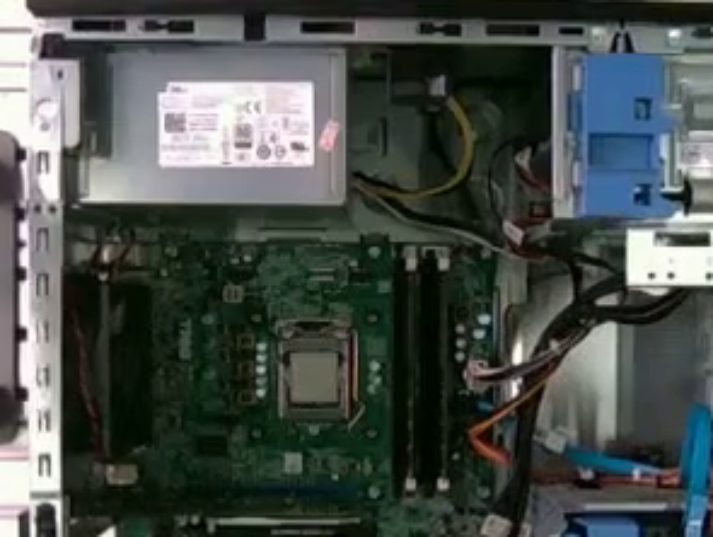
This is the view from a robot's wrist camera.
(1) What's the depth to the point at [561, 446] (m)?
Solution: 0.518 metres
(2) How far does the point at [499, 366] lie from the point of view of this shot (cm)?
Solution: 52.1 centimetres
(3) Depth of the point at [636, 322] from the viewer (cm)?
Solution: 47.2 centimetres
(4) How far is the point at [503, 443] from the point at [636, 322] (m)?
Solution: 0.104 metres
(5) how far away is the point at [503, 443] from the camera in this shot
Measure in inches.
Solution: 20.5 inches
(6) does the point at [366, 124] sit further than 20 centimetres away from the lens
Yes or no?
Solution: Yes
